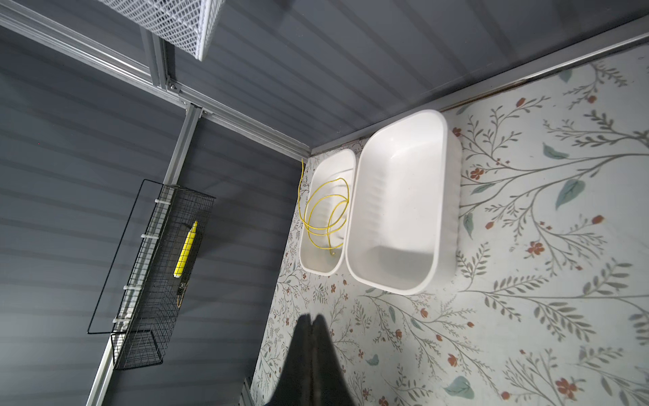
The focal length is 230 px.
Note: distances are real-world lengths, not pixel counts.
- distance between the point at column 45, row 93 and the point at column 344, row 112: 0.691 meters
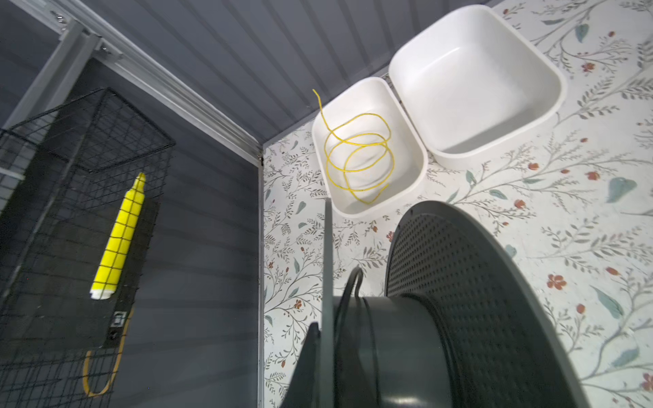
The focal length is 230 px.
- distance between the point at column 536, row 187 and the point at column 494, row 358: 0.316 meters
